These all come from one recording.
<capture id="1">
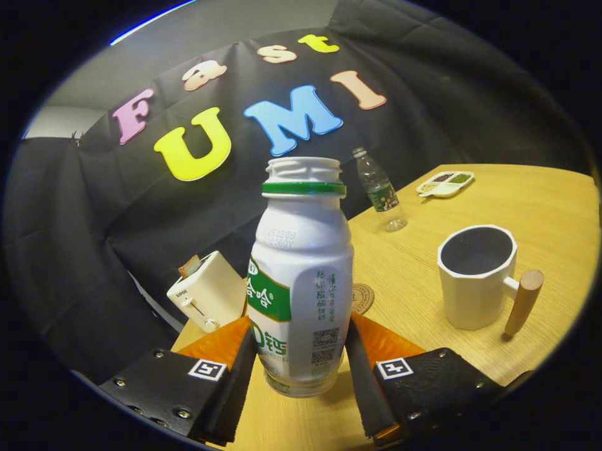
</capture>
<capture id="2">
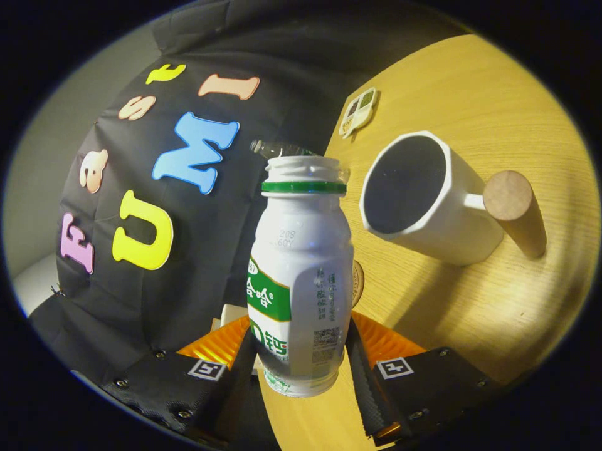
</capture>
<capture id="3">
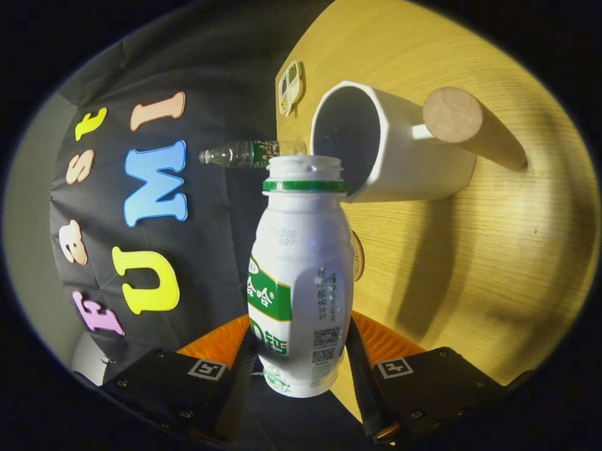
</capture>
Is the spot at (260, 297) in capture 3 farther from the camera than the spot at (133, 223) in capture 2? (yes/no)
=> No.
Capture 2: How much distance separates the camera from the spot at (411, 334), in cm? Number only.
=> 15.5
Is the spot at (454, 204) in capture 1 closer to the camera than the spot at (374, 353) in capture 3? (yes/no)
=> No.
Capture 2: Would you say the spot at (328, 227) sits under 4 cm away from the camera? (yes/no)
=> No.
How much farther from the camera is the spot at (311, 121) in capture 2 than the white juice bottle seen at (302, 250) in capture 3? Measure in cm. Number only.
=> 67.3
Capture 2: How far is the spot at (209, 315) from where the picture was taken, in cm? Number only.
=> 66.2
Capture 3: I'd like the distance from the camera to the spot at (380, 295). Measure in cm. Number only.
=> 23.7
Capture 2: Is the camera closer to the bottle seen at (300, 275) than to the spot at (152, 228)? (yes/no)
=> Yes.
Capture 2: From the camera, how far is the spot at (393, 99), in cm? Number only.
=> 33.6
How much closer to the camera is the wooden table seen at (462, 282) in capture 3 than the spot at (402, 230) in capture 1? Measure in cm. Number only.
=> 27.8
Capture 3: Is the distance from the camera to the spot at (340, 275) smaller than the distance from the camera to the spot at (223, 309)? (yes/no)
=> Yes.
